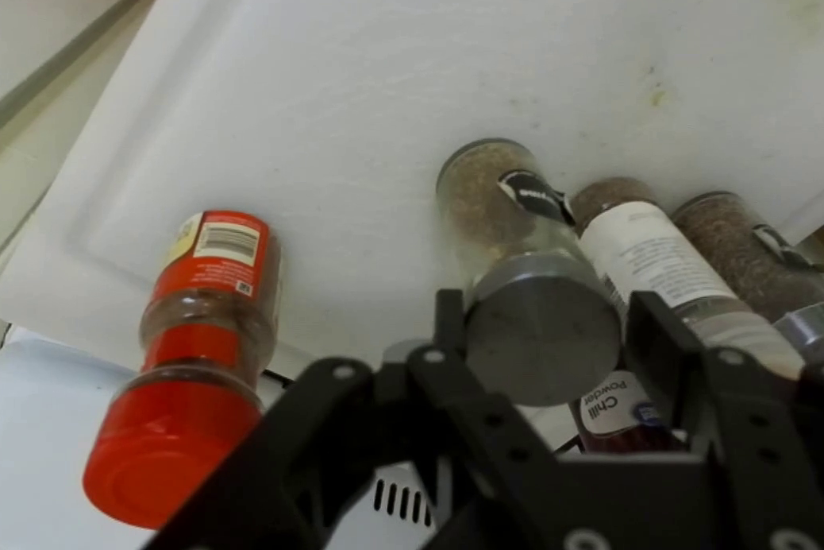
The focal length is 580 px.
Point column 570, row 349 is 3.9 inches above the shelf.
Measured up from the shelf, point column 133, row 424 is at 4.1 inches.
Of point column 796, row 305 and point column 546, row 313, point column 546, row 313 is higher.
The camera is 8.1 inches above the shelf.
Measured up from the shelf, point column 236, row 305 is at 2.2 inches.
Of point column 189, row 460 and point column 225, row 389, point column 225, row 389 is lower.
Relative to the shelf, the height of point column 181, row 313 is 2.3 inches.
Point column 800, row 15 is 0.0 inches above the shelf.
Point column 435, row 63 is 0.0 inches above the shelf.
